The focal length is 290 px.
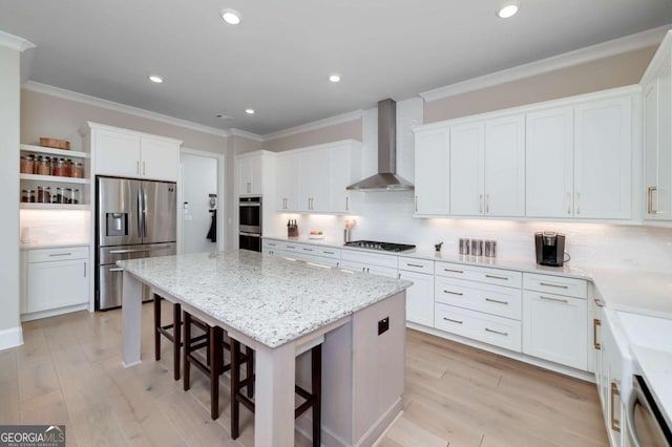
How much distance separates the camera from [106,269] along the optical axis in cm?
371

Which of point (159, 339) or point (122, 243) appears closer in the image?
point (159, 339)

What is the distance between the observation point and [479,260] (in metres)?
2.87

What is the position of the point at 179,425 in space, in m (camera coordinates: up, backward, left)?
(-1.27, -1.79, 0.98)

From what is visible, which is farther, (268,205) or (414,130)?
(268,205)

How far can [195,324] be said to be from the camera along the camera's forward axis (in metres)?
2.41

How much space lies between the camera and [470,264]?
2791mm

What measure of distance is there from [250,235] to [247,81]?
2.63 meters

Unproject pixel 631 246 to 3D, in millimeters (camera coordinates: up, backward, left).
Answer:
(-194, -2453, -2538)

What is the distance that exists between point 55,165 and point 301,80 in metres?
3.24

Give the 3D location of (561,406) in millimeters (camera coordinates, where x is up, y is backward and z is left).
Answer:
(-1287, -2006, -1582)

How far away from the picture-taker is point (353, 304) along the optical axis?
1.45 meters

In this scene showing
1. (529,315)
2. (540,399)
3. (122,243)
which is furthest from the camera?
(122,243)

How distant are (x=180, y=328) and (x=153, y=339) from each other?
1.02 meters

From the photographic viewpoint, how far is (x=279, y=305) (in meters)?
1.42

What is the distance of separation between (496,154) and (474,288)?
52.9 inches

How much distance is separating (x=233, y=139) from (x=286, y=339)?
5.07 meters

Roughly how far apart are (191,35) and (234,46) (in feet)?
1.16

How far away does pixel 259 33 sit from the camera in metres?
2.43

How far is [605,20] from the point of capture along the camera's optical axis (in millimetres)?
2209

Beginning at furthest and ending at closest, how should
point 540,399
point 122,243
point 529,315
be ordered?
1. point 122,243
2. point 529,315
3. point 540,399

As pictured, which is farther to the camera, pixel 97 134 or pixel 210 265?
pixel 97 134

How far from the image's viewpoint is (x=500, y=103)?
10.2 feet
